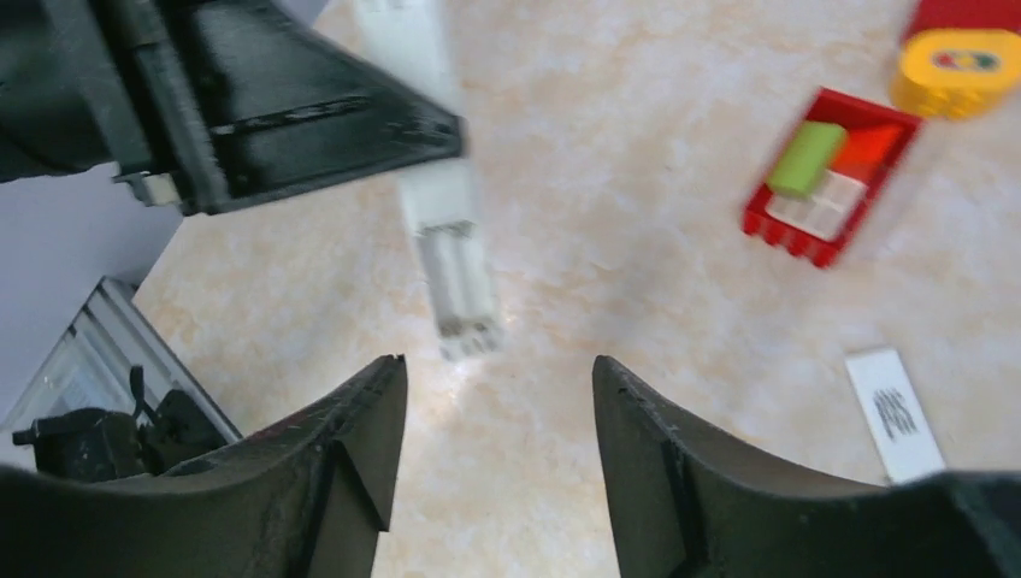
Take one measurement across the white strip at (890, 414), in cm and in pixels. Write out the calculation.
Real size ≈ 3.0 cm
Edges: (868, 424), (919, 403)
Apparent size = √((919 − 868)² + (424 − 403)²) = 55 px
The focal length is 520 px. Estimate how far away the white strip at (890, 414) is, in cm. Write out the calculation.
Distance from the camera = focal length × real size / apparent size = 520 × 3.0 / 55 = 28.4 cm
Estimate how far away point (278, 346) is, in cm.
49.6
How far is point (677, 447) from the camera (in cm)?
8.2
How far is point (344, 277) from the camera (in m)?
0.49
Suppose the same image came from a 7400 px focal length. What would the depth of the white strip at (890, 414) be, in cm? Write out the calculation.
Distance from the camera = focal length × real size / apparent size = 7400 × 3.0 / 55 = 403.6 cm
